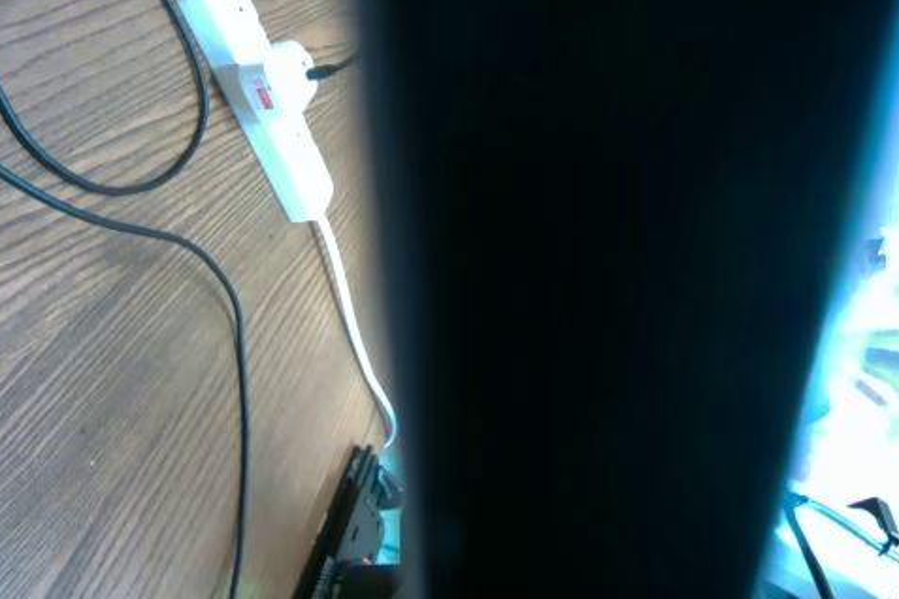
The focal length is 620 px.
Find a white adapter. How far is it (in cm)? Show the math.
Position in the image: (257, 68)
Opposite edges: (234, 110), (304, 74)
Span in the image = sqrt((304 - 234)^2 + (110 - 74)^2) = 79 px
Physical span ≈ 6.2 cm
Distance = focal length * physical span / span in the image = 620 * 6.2 / 79 = 48.7 cm
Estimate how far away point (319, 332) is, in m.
0.578
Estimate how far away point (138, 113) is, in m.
0.385
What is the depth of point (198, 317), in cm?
41.8
